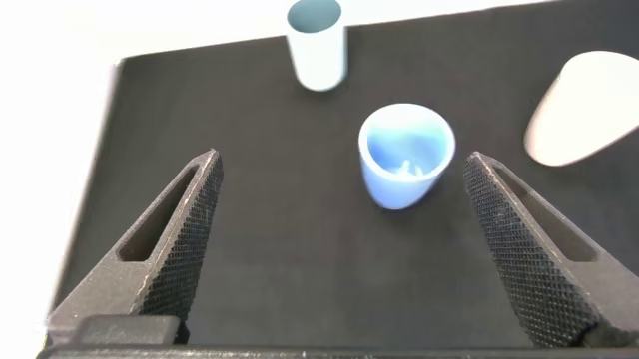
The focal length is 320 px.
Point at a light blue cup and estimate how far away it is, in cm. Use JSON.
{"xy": [404, 155], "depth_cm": 34.4}
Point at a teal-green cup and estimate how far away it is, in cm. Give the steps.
Position in the image: (317, 44)
Opposite edges: (289, 45), (345, 45)
Size in the image = 345 - 289 = 56 px
Physical size: about 6.8 cm
Distance = focal length * physical size / size in the image = 320 * 6.8 / 56 = 38.9 cm
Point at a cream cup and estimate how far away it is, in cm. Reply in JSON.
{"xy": [584, 108], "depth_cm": 27.9}
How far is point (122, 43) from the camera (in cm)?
49.1
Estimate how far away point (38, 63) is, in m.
0.40
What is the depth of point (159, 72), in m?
0.51
